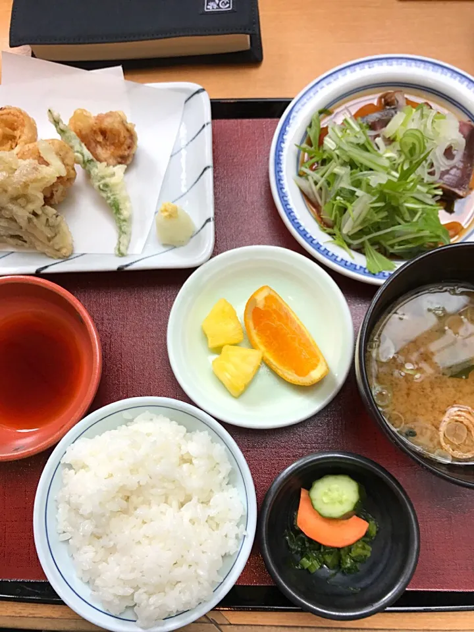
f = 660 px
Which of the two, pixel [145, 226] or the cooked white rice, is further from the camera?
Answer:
pixel [145, 226]
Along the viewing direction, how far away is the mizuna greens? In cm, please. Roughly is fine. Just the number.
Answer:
39
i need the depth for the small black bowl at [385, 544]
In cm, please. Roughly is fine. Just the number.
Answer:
35
